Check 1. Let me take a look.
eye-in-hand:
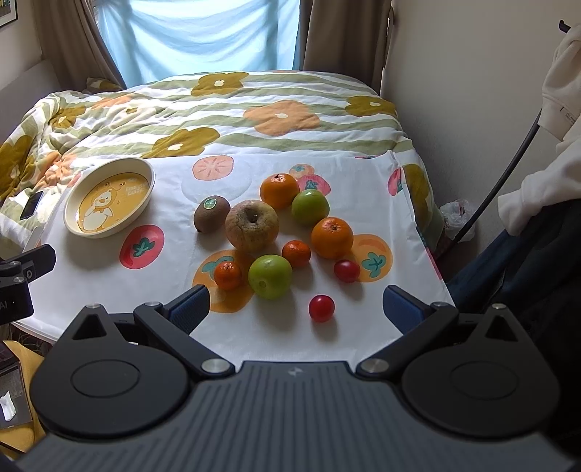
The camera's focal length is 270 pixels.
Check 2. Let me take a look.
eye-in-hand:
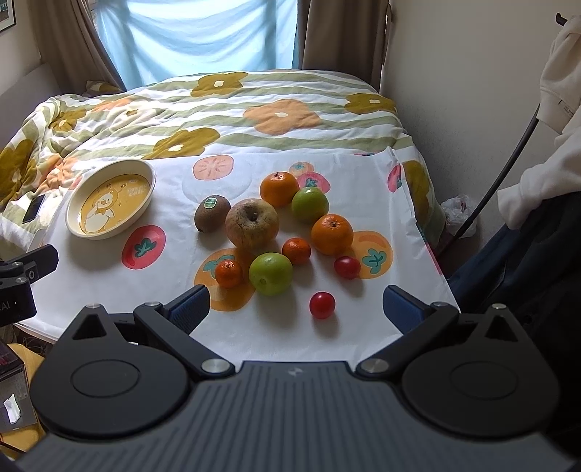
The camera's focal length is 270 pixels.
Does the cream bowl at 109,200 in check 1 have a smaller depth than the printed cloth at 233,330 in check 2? no
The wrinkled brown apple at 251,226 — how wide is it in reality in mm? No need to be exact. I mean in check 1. 73
